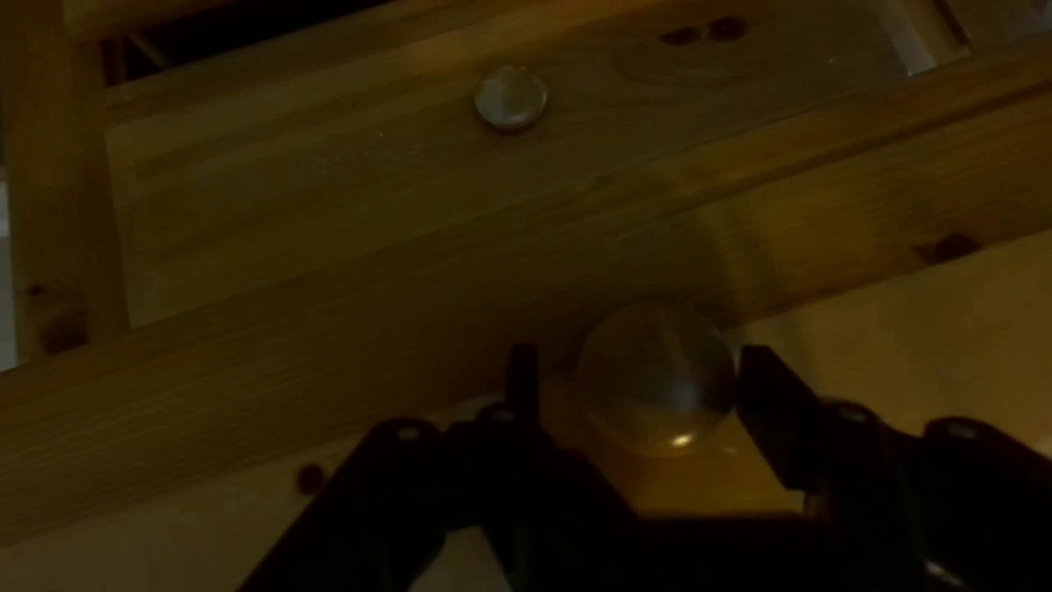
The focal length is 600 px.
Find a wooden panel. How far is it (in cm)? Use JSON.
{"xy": [329, 189], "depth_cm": 37.7}
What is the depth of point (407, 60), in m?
0.400
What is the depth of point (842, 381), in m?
0.188
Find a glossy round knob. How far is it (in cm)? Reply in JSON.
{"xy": [657, 383], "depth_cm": 17.7}
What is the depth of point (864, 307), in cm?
19.4
